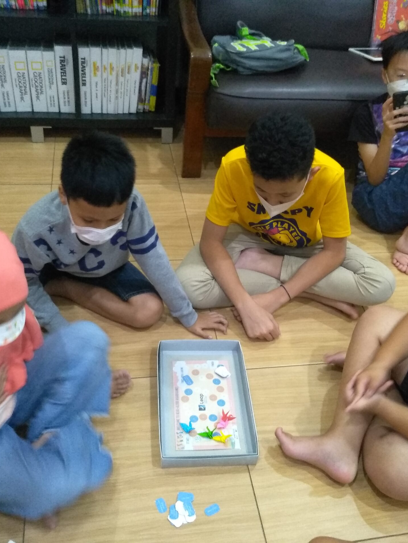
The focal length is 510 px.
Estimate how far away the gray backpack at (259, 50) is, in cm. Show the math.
Endpoints: (210, 75), (307, 51)
True span ≈ 36.0 cm
Span in pixels = √((307 - 210)² + (75 - 51)²) = 100 px
Distance = focal length · true span / span in pixels = 510 · 36.0 / 100 = 183.6 cm
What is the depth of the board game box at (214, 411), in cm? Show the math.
Endpoints: (207, 339), (207, 466)
True span ≈ 29.9 cm
Span in pixels = 466 - 339 = 127 px
Distance = focal length · true span / span in pixels = 510 · 29.9 / 127 = 120.1 cm
